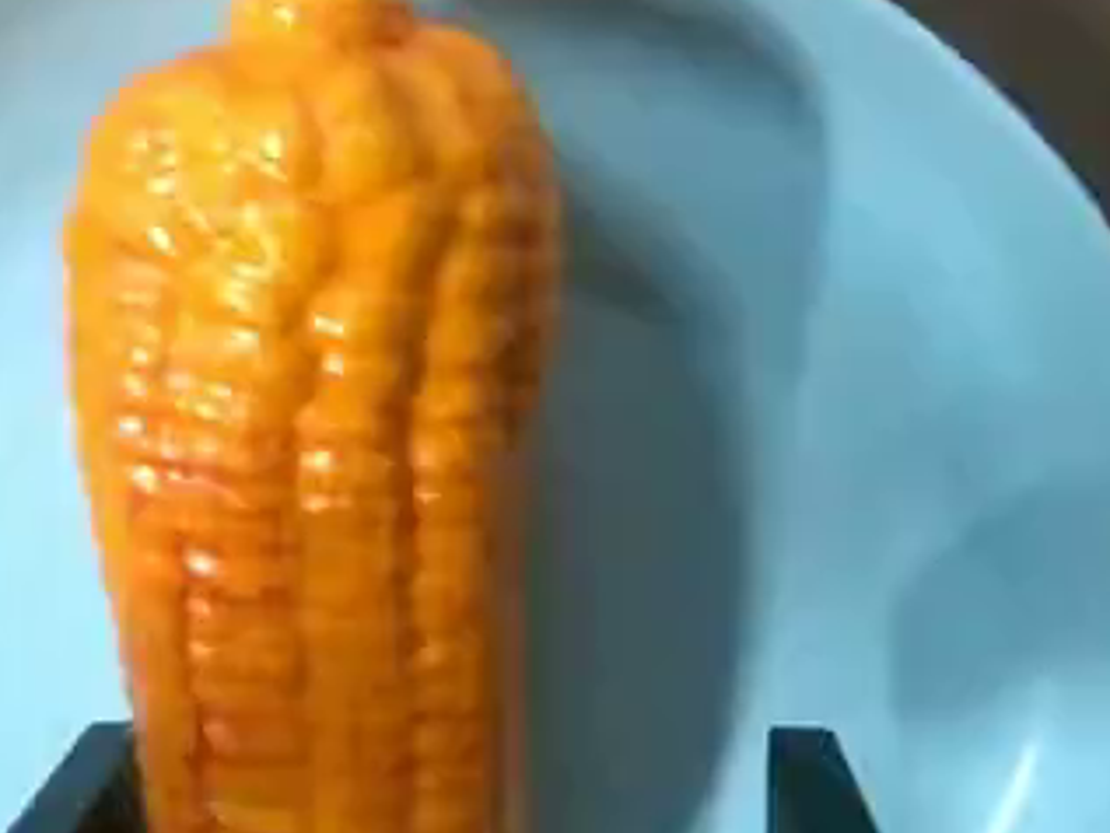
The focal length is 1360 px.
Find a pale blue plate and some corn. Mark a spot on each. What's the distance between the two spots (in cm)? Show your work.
Pale blue plate: at (964, 498), depth ≈ 16.4 cm
Corn: at (323, 498), depth ≈ 11.4 cm
Difference in the image plane ≈ 7.0 cm
Depth difference = 16.4 − 11.4 = 5.0 cm
Distance = √(difference in the image plane² + depth difference²) = √(7.0² + 5.0²) = 8.6 cm
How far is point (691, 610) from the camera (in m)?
0.17
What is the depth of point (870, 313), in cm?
15.7
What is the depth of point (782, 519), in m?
0.16
